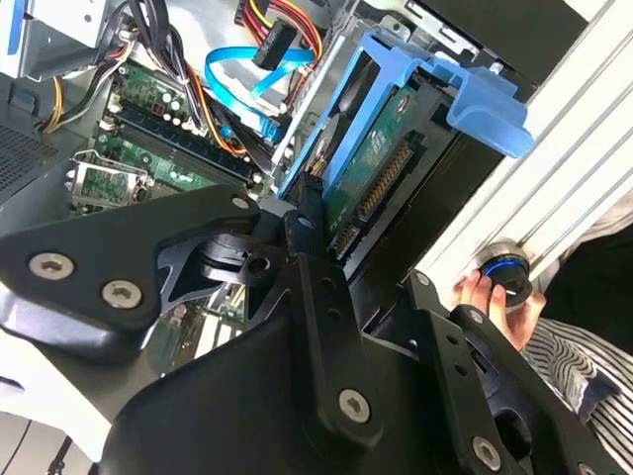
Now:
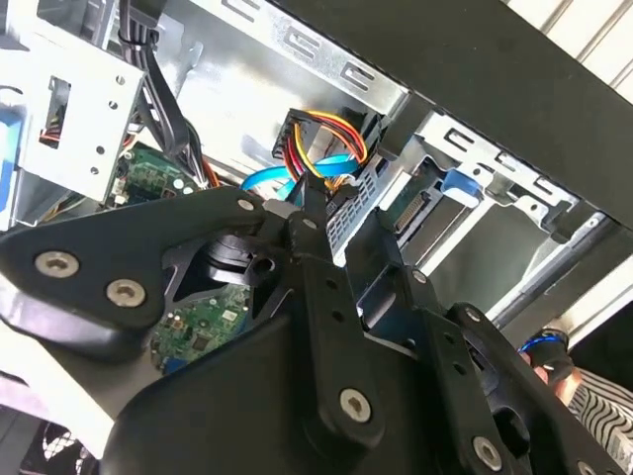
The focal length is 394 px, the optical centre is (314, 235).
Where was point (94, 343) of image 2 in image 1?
on the gripper
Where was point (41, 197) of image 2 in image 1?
[45, 61]
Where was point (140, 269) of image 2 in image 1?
on the gripper
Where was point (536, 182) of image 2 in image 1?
[442, 31]
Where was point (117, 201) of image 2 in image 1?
[112, 110]
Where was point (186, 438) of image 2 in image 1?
on the gripper
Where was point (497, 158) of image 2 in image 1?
[408, 7]
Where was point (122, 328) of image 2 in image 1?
on the gripper
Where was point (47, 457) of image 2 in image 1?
hidden
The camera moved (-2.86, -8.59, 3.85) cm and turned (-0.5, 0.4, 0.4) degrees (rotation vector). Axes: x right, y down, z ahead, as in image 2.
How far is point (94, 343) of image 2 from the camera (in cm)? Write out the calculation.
Match in image 1: it moves with the camera, so can't triangulate
Depth: about 6.2 cm
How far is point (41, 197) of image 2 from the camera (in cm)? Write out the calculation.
Match in image 1: (45, 61)
Lens distortion: small
Corrected for the turn = (45, 61) rotated by (0.5, -0.4, -0.4) degrees = (39, 58)
Shift in y = 58 - 197 = -139 px
Pixels from centre = 58 - 235 = -177 px
Depth = (focal length * move down - pixels from centre * move ahead) / shift = (394 * (-8.59) - (-177) * 3.85) / (-139) = (-3384.46 - (-681.45)) / (-139) = -2703.01 / (-139) = 19.4 cm
